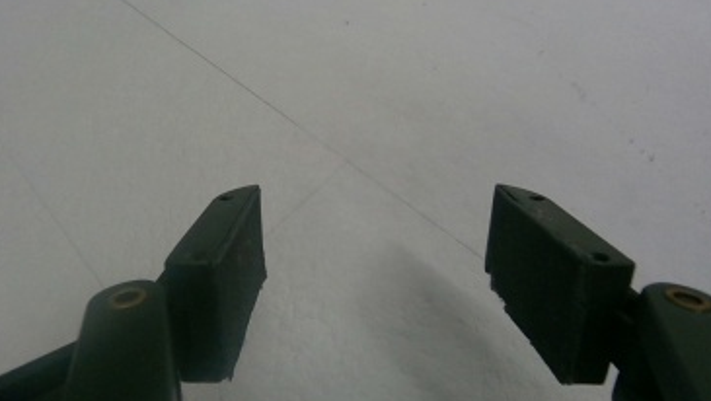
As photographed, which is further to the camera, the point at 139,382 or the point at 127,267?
the point at 127,267

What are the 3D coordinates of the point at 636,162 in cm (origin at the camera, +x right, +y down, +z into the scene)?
(10.0, -1.4, 15.4)

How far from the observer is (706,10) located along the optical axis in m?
0.192

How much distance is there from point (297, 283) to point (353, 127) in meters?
0.068

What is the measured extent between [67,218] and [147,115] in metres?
0.054

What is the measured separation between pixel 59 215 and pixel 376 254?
0.123 meters

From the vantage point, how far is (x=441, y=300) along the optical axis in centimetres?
13.3

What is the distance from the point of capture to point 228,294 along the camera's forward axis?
0.074 m

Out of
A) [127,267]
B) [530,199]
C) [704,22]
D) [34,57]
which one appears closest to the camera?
[530,199]

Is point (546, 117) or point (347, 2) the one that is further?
point (347, 2)

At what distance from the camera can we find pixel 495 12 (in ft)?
0.660

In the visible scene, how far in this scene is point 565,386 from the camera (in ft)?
0.389

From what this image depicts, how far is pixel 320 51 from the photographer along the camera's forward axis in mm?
196

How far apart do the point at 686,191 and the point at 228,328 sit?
155 millimetres

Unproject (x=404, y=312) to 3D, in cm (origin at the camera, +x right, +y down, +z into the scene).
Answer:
(1.5, 3.4, 13.2)

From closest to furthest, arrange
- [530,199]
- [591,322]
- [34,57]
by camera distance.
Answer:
[591,322], [530,199], [34,57]

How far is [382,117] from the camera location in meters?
0.173

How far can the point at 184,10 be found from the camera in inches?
8.71

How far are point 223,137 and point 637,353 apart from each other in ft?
0.503

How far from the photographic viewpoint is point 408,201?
15.2cm

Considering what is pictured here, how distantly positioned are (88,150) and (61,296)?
0.065 metres

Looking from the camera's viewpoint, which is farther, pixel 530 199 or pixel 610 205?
pixel 610 205

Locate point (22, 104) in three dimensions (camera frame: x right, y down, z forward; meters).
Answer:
(-0.158, -0.046, 0.192)
